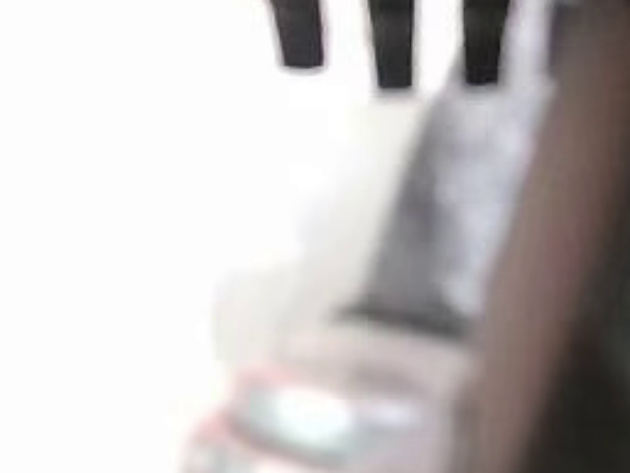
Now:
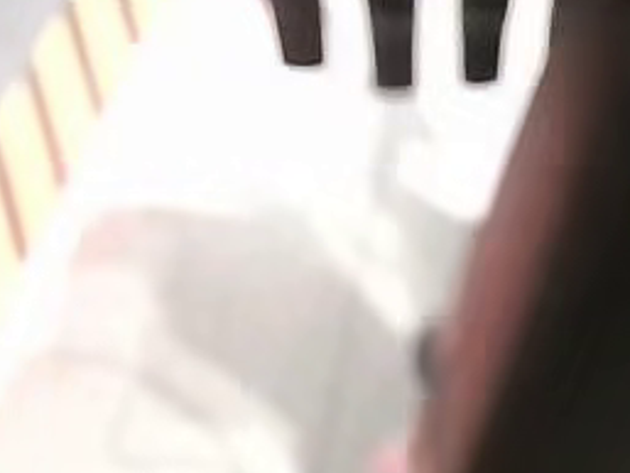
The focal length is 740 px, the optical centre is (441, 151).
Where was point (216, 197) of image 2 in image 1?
out of view
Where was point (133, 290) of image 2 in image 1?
out of view
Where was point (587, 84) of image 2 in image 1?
on the gripper
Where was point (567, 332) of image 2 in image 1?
on the gripper
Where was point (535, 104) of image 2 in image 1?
on the gripper
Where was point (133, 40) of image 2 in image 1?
out of view
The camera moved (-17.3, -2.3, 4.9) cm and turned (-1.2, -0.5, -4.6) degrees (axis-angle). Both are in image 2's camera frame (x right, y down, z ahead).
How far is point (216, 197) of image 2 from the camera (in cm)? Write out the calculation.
In image 1: out of view, so can't triangulate
Depth by eye: about 50.6 cm
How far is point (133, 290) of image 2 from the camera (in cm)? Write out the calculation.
In image 1: out of view, so can't triangulate
Depth by eye: about 49.7 cm
